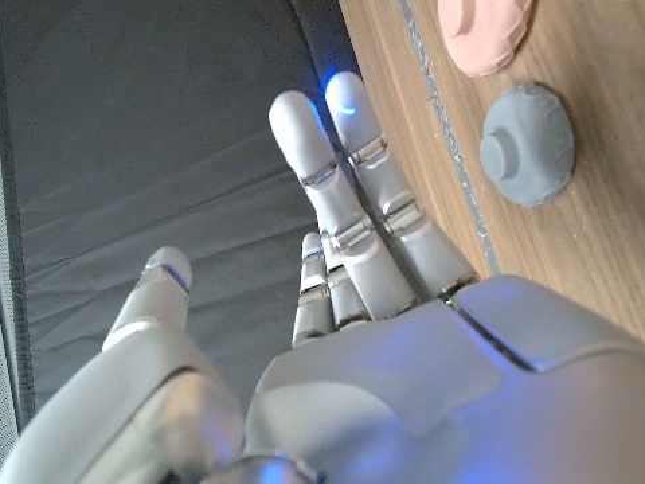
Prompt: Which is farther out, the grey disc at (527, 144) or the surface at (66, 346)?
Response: the surface at (66, 346)

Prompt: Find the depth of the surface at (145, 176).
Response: ~0.631 meters

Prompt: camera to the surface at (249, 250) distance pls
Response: ~0.577 meters

